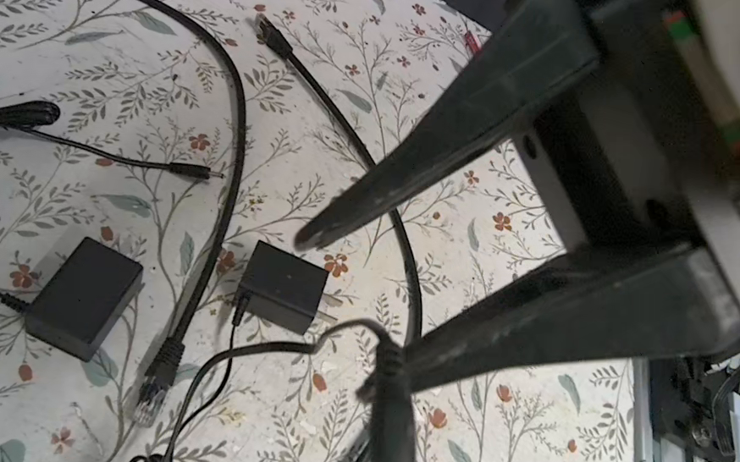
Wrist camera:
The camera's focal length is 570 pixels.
the point at <221, 354> depth (cm): 33.4
the point at <180, 79> vs the point at <317, 373> closest: point at <317, 373>
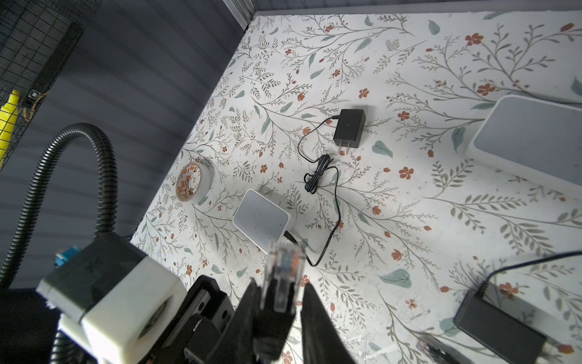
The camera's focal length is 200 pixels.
the point at <333, 55> depth (cm): 38.9
the point at <418, 199> vs the point at <242, 30> closest: point at <418, 199>
